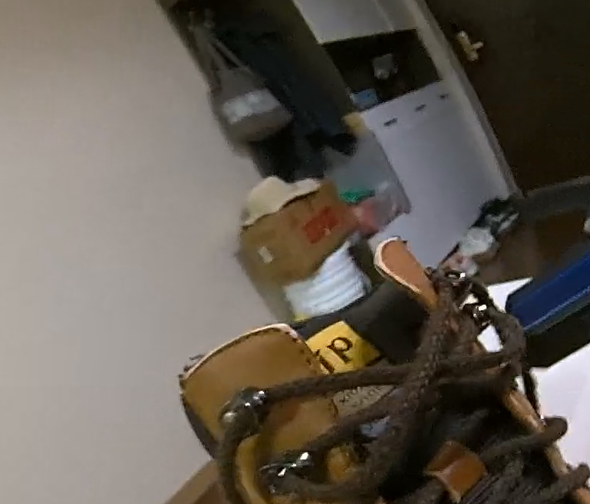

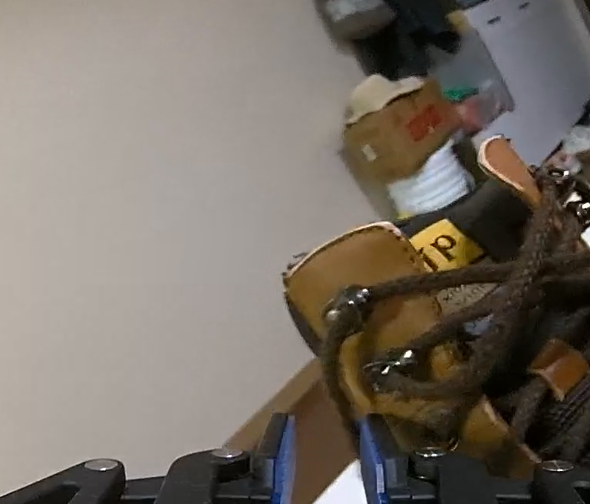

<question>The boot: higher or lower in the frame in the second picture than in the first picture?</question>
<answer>higher</answer>
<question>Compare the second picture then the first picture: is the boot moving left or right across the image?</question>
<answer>left</answer>
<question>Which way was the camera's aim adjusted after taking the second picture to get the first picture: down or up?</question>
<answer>up</answer>
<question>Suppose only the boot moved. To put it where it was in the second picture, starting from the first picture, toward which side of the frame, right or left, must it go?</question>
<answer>right</answer>
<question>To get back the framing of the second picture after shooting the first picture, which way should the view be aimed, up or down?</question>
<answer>down</answer>
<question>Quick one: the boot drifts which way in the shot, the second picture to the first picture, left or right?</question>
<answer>left</answer>
